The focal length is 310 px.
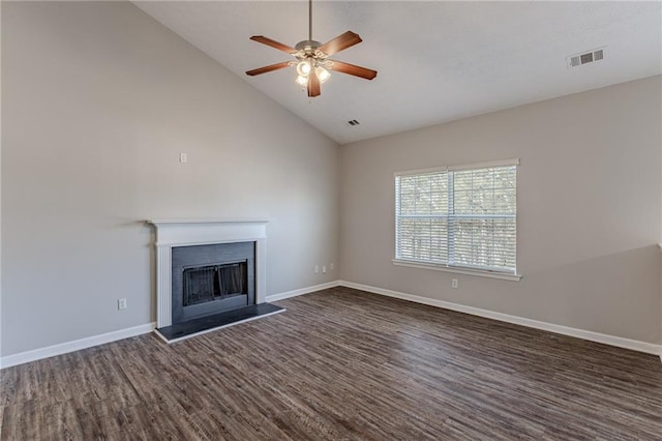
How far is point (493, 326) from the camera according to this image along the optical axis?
399 cm

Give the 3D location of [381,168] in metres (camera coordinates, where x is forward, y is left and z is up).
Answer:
(5.59, -0.91, 0.94)

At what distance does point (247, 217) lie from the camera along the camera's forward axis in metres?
4.80

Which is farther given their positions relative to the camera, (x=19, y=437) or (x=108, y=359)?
(x=108, y=359)

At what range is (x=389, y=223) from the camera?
5.48m

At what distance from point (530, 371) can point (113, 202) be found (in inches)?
185

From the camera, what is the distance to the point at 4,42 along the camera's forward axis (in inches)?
116

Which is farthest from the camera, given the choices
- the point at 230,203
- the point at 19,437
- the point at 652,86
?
the point at 230,203

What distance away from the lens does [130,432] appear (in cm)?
208

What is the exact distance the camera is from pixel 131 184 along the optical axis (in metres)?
3.71

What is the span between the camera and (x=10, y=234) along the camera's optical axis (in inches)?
117

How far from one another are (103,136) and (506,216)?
5059 millimetres

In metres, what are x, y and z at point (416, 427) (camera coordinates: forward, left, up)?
(2.12, -0.59, -1.42)

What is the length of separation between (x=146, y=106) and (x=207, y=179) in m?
1.14

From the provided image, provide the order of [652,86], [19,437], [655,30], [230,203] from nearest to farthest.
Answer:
[19,437], [655,30], [652,86], [230,203]

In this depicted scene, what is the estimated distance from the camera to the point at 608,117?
3432 mm

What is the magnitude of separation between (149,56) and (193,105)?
71 centimetres

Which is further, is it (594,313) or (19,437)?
(594,313)

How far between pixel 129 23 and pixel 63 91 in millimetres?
1162

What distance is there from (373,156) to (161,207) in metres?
3.58

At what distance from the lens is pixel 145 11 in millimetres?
3777

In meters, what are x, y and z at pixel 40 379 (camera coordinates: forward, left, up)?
(2.74, 2.57, -1.41)

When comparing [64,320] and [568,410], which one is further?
[64,320]
